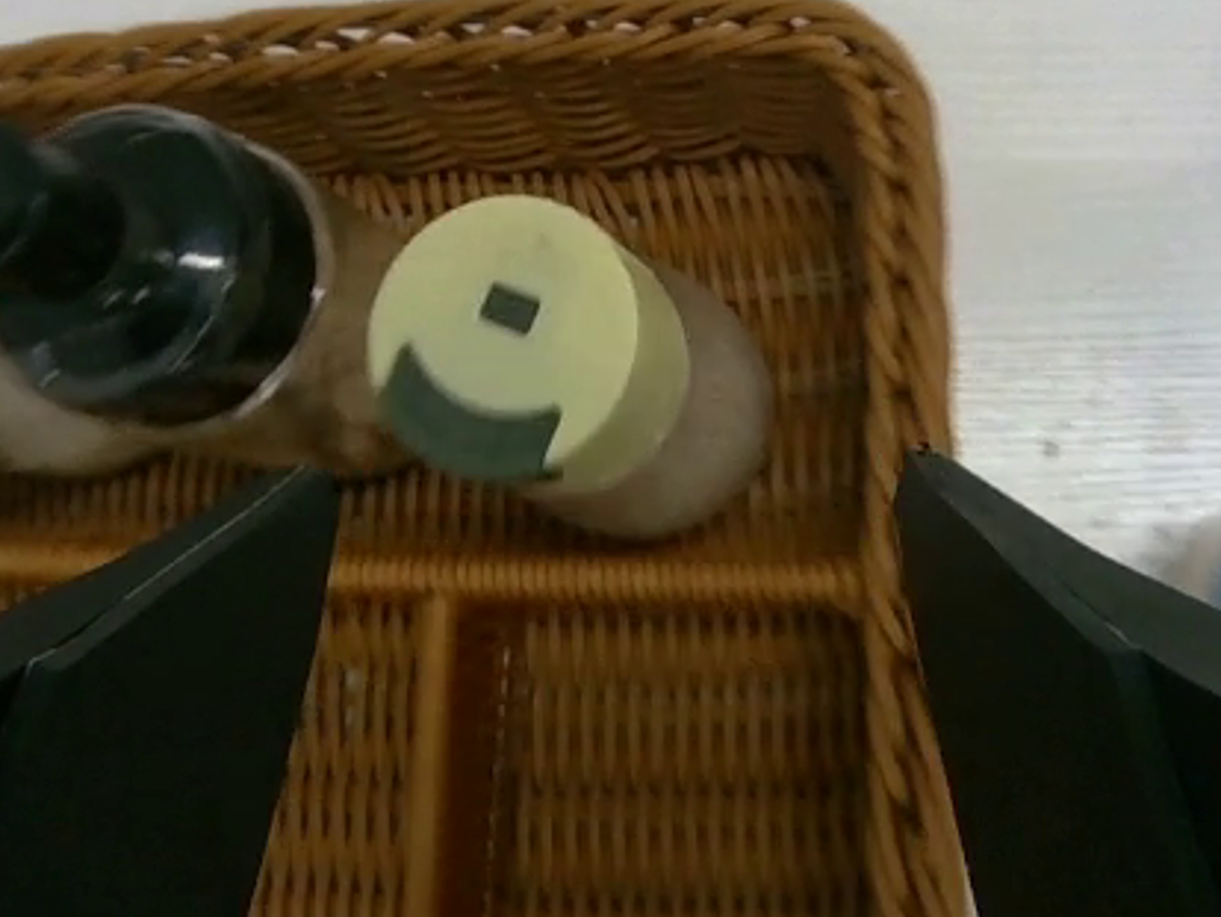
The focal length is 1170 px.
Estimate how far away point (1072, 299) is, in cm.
28.8
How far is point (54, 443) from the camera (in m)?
0.282
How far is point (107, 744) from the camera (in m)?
0.090
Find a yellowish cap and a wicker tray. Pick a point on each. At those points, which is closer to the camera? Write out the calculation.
Yellowish cap: pixel (532, 358), depth: about 18.6 cm
Wicker tray: pixel (609, 785), depth: about 27.6 cm
Compare the depths: 18.6 < 27.6
Answer: yellowish cap
